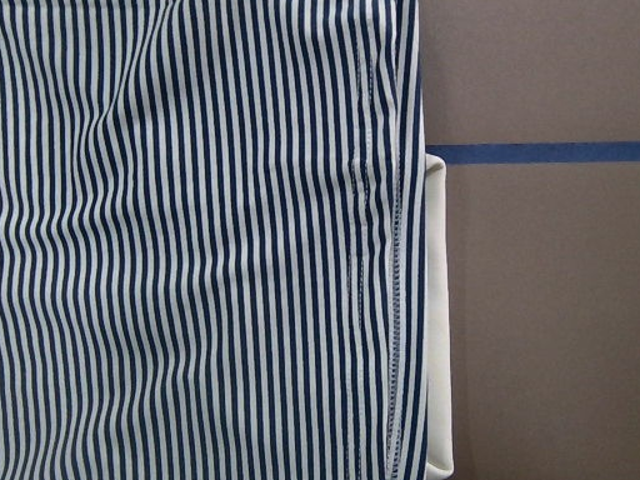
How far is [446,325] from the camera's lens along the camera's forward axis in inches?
11.32

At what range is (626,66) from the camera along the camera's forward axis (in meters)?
0.284

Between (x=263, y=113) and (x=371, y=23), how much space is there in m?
0.069

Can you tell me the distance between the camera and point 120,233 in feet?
0.984

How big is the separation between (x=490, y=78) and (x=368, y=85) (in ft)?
0.201

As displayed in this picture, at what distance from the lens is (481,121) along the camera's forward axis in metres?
0.288

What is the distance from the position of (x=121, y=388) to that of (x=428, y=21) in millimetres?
244

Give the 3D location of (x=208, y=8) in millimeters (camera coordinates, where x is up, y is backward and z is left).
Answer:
(116, -294, 56)

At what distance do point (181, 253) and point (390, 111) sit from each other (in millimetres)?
126

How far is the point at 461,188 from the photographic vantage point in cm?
29.0

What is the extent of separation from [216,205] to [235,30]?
0.089 m

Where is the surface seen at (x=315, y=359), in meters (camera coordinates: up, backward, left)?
(-0.061, -0.294, 0.002)

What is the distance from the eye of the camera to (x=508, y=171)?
28.8cm

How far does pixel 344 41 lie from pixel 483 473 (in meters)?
0.227

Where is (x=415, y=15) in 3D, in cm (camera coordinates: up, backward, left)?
(10.9, -28.3, -4.6)

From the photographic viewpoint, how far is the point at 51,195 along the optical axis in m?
0.304

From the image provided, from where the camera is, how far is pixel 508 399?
29.0cm

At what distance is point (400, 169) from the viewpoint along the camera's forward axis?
278mm
